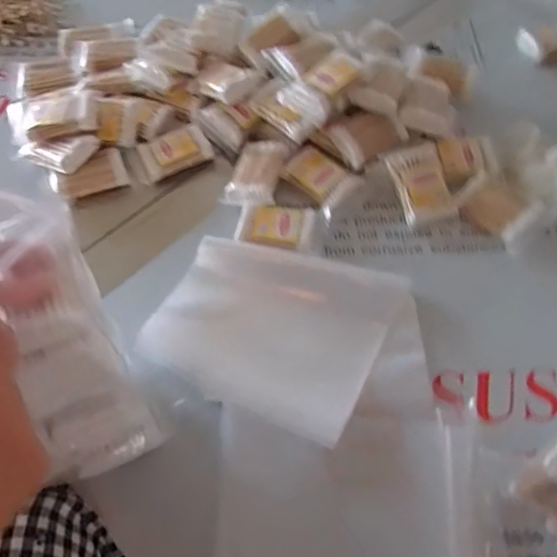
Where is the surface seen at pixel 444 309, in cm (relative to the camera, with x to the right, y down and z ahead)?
(15.7, 2.9, 49.2)

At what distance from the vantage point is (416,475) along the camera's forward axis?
0.415 m

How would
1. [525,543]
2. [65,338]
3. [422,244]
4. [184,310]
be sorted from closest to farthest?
[65,338] < [525,543] < [184,310] < [422,244]

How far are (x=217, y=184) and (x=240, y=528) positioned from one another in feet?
1.159

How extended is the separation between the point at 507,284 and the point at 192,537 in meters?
0.364

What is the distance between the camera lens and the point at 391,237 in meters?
0.533

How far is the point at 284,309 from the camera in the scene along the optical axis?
0.474 metres

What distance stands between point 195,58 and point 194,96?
41 millimetres

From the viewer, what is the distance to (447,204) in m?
0.537

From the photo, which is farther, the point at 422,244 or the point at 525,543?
the point at 422,244

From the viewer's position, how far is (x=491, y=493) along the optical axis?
399 millimetres

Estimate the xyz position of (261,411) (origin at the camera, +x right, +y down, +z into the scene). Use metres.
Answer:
(-0.014, 0.109, 0.427)

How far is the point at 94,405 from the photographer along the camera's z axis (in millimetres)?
337

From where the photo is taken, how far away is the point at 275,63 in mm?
576

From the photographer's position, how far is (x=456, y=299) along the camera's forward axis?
497 mm

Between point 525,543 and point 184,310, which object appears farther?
point 184,310

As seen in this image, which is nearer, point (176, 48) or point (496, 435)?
point (496, 435)

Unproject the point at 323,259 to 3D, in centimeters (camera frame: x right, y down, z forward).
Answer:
(4.2, -1.8, 49.2)

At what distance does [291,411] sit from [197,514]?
4.27 inches

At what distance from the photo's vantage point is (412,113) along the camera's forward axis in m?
0.567

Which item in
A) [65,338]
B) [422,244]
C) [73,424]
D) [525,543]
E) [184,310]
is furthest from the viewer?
[422,244]

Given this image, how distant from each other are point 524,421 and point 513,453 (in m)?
0.033

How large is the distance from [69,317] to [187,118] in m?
0.390
